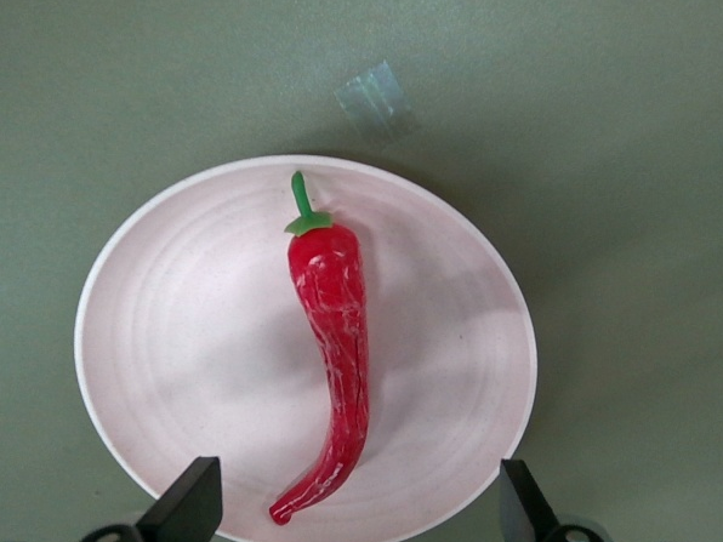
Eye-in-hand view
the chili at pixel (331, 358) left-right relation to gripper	left
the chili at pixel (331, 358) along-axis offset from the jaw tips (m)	0.029
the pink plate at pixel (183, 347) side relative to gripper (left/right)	left
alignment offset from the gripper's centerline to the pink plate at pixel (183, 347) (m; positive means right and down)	-0.085, -0.032
